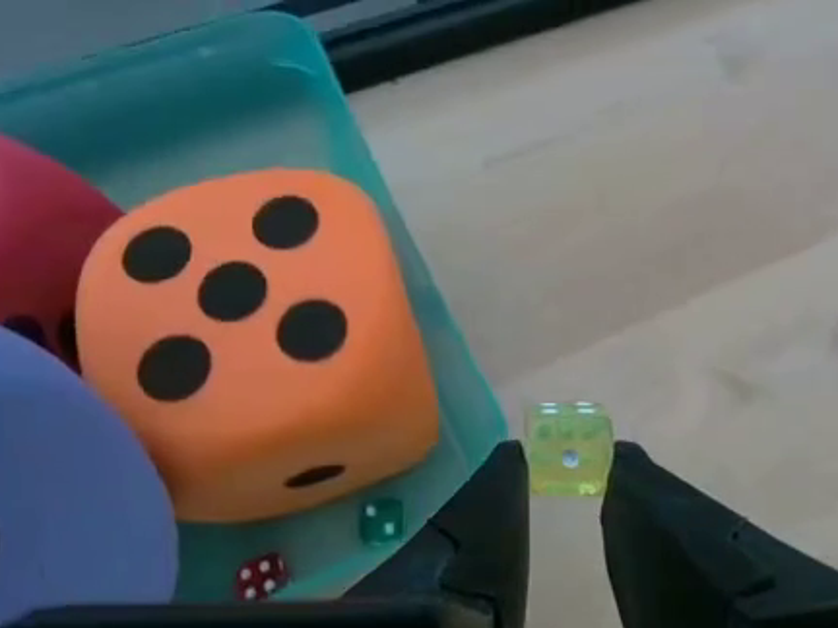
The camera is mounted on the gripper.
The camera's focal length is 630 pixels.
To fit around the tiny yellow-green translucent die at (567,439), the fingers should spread 14mm.
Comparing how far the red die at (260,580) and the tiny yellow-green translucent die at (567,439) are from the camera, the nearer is the tiny yellow-green translucent die.
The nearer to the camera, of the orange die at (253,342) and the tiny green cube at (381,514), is the orange die.
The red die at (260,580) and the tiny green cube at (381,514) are 43mm apart.
